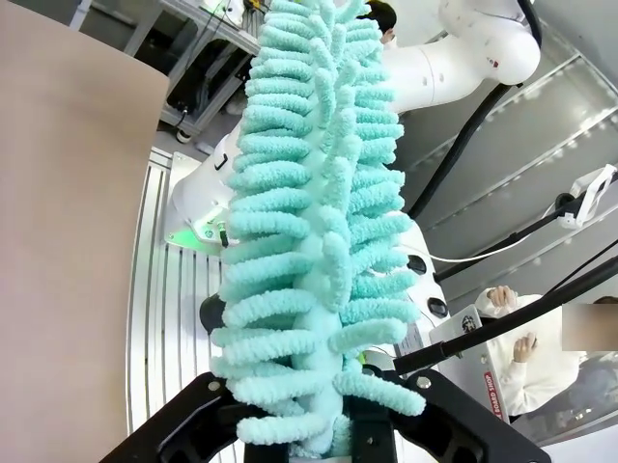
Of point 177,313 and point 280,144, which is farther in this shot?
point 177,313

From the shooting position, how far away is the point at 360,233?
0.116 m

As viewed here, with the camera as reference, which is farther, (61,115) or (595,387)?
(595,387)

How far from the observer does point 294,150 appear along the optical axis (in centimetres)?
11.5

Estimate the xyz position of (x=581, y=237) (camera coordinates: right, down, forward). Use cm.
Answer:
(150.7, -6.5, 157.9)

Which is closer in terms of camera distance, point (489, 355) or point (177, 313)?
point (177, 313)

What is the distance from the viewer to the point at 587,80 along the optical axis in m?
1.558

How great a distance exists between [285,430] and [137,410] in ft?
1.385

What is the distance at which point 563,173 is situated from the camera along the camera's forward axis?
1714 mm

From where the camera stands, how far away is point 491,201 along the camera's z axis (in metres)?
2.010

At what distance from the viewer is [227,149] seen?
18.23 inches

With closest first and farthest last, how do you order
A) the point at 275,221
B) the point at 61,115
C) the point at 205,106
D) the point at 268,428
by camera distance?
the point at 268,428 < the point at 275,221 < the point at 61,115 < the point at 205,106

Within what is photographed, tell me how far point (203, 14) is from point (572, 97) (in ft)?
7.347

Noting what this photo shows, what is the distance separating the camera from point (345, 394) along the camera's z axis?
9.4cm

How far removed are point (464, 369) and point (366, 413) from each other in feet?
2.634

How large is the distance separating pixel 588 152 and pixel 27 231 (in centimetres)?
243.8

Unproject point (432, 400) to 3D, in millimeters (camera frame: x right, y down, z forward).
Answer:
(34, 44, 92)

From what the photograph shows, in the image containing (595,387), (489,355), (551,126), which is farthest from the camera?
(551,126)

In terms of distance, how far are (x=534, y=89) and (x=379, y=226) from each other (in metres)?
2.468

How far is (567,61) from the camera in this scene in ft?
5.416

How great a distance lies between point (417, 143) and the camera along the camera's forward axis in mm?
2408

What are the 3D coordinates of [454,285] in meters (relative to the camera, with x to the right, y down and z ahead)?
(0.864, 0.224, 2.058)

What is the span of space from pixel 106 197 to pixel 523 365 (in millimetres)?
1301
